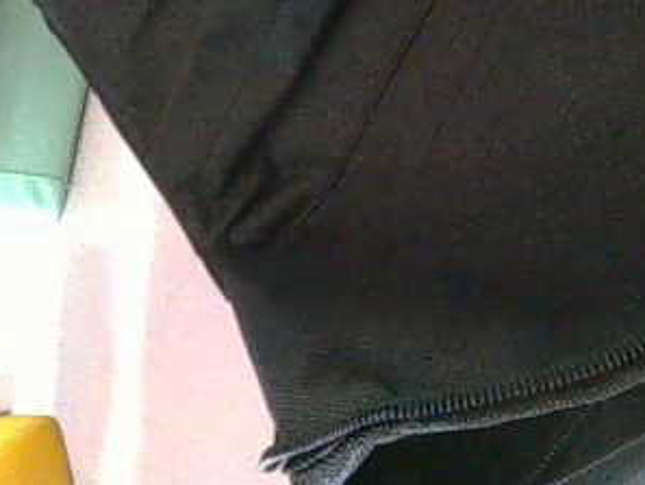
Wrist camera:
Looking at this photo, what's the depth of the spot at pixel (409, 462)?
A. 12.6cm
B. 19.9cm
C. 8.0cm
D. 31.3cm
B.
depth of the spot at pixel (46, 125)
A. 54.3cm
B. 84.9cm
A.
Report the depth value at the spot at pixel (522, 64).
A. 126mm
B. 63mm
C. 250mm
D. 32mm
C.
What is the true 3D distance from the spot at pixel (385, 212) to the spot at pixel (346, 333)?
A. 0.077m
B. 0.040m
A.
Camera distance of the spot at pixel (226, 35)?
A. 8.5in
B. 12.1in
B.
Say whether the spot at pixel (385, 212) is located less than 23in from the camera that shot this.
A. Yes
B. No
A.
